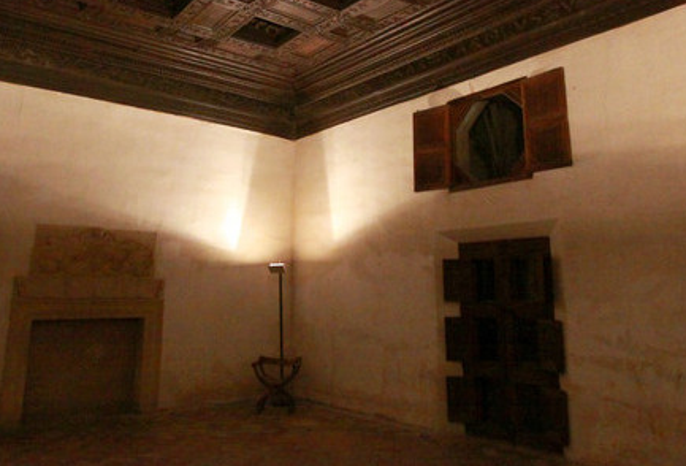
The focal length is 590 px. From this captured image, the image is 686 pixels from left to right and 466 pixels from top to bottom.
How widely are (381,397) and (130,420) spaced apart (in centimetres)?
318

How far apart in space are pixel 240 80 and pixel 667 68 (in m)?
5.90

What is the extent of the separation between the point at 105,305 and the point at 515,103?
5.68 meters

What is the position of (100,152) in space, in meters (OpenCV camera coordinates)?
(-3.28, -1.10, 7.85)

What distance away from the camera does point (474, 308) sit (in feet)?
22.8

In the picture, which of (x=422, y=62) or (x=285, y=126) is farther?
(x=285, y=126)

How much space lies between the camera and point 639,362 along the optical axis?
18.3ft

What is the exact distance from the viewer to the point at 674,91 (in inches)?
216

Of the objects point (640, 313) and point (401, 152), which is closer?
point (640, 313)

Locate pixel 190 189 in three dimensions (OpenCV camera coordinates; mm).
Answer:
(-2247, -664, 8661)

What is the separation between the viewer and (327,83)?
9.04m

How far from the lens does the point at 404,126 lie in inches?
316

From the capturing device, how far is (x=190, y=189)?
28.4 feet

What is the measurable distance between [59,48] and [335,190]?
4309 mm

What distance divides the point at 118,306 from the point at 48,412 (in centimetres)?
146

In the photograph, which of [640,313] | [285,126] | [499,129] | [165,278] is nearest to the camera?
[640,313]

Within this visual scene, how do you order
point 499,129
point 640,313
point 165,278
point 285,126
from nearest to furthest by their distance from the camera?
1. point 640,313
2. point 499,129
3. point 165,278
4. point 285,126

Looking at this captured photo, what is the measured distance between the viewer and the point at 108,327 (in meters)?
7.99

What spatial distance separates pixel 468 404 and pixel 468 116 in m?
3.38

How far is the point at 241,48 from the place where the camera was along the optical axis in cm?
834

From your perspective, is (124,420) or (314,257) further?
(314,257)

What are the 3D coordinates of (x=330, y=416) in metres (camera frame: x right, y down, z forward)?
(-0.18, 2.40, 8.22)

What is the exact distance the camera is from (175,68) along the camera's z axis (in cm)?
842
